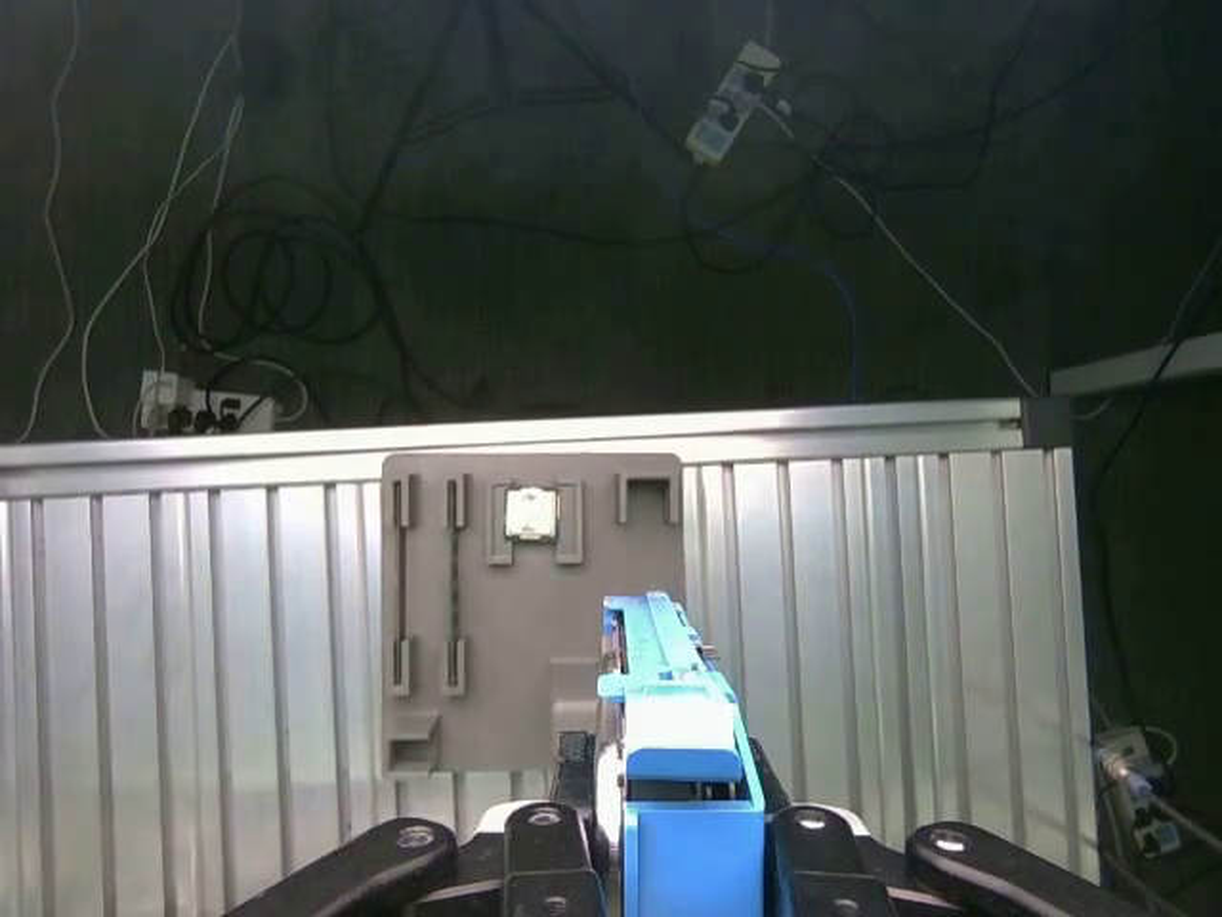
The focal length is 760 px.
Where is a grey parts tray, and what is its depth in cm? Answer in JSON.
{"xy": [506, 549], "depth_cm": 51.3}
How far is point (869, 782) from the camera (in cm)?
53.4
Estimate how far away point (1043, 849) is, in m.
0.54
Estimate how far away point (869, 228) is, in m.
1.42
